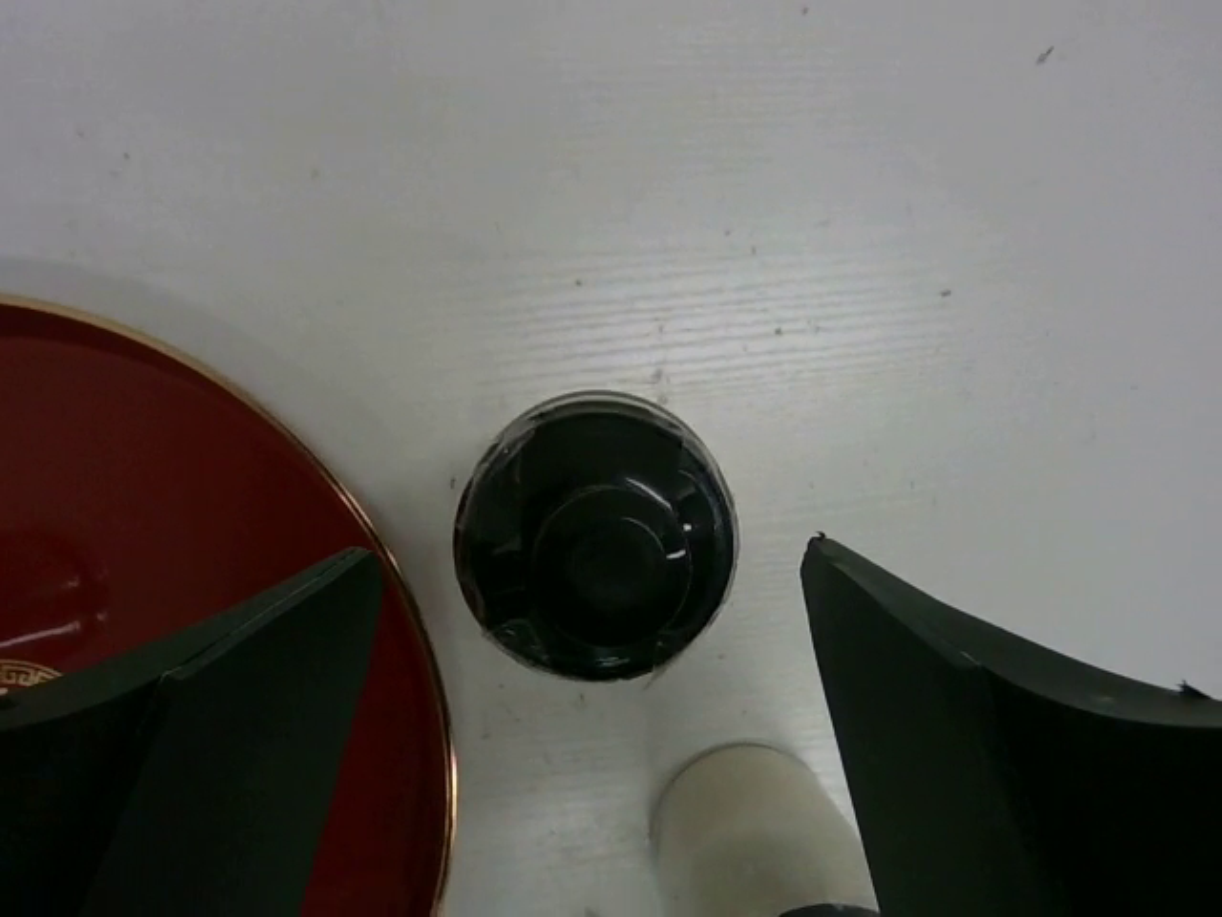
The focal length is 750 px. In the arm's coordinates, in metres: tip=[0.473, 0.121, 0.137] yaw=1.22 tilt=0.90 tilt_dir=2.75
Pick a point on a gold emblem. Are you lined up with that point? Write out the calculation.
Gold emblem: pixel (14, 669)
Where the gripper would land if lowered straight down: (589, 562)
Error right in the picture ≈ -0.189 m
Error up in the picture ≈ -0.043 m
Picture right, in the arm's axes = (cos(yaw), sin(yaw)) = (cos(1.22), sin(1.22)) = (0.344, 0.939)
Picture up, in the arm's axes = (-sin(yaw), cos(yaw)) = (-0.939, 0.344)
Move = error right * picture right + error up * picture up = -0.189 * (0.344, 0.939) + (-0.043) * (-0.939, 0.344) = (-0.025, -0.192) m
New position = tip + move = (0.473, 0.121) + (-0.025, -0.192) = (0.448, -0.071) m
Distance to move = sqrt((-0.025)^2 + (-0.192)^2) = 0.194 m
Lined up (within 0.02 m)? 0.194 >= 0.02, so no
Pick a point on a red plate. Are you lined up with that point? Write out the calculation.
Red plate: pixel (159, 501)
Where the gripper would land if lowered straight down: (589, 562)
Error right in the picture ≈ -0.141 m
Error up in the picture ≈ 0.012 m
Picture right, in the arm's axes = (cos(yaw), sin(yaw)) = (cos(1.22), sin(1.22)) = (0.344, 0.939)
Picture up, in the arm's axes = (-sin(yaw), cos(yaw)) = (-0.939, 0.344)
Move = error right * picture right + error up * picture up = -0.141 * (0.344, 0.939) + 0.012 * (-0.939, 0.344) = (-0.060, -0.128) m
New position = tip + move = (0.473, 0.121) + (-0.060, -0.128) = (0.413, -0.007) m
Distance to move = sqrt((-0.060)^2 + (-0.128)^2) = 0.141 m
Lined up (within 0.02 m)? 0.141 >= 0.02, so no
